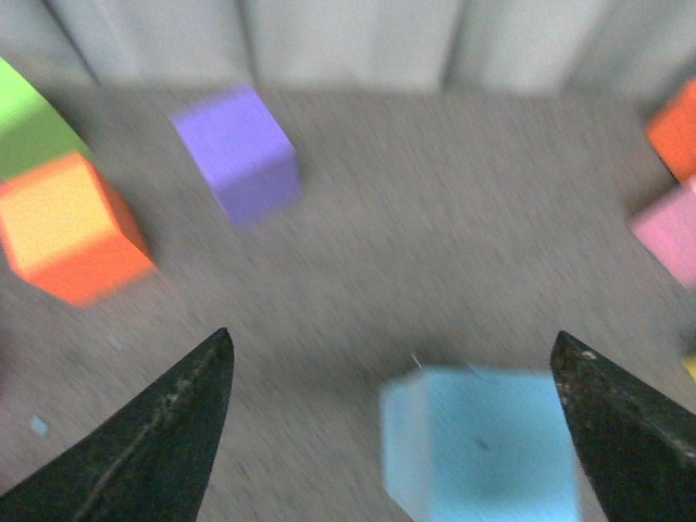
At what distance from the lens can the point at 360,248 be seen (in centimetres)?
31.2

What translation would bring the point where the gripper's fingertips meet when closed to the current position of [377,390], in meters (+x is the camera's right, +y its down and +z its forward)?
(0.009, 0.061, 0.178)

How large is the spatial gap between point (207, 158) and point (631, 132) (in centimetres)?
35.0

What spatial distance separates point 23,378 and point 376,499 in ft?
0.747

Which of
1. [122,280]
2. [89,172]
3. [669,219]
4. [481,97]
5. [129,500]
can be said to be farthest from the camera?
[481,97]

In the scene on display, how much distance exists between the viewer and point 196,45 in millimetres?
338

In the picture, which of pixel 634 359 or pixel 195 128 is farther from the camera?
pixel 634 359

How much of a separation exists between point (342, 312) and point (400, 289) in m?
0.045

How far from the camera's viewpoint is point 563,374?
9.5 centimetres

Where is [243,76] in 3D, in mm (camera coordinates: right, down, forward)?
(-88, -161, 365)

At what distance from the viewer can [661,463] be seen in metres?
0.069

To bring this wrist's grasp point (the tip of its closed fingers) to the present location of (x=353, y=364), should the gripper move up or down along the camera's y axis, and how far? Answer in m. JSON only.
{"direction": "down", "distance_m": 0.045}

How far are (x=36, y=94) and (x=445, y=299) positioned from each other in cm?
30.6

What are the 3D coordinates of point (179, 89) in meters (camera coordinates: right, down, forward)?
(-0.131, -0.139, 0.338)

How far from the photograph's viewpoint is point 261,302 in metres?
0.292

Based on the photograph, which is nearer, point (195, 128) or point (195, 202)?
point (195, 128)

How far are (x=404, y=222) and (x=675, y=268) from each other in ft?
0.674

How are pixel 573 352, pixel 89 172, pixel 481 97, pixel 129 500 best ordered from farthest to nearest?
pixel 481 97
pixel 89 172
pixel 573 352
pixel 129 500

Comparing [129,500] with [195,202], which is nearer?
[129,500]

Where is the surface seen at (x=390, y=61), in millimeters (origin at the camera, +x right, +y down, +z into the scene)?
(36, -172, 361)

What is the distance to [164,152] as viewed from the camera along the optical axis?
1.065 ft

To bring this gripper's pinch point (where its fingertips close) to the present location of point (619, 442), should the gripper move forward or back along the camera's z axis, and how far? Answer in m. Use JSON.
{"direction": "back", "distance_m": 0.024}

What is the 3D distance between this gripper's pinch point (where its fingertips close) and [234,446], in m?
0.198

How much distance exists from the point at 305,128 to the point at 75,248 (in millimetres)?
182

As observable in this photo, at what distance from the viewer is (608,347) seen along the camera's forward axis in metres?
0.303

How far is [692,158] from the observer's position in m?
0.342

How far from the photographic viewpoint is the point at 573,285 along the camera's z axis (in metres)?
0.317
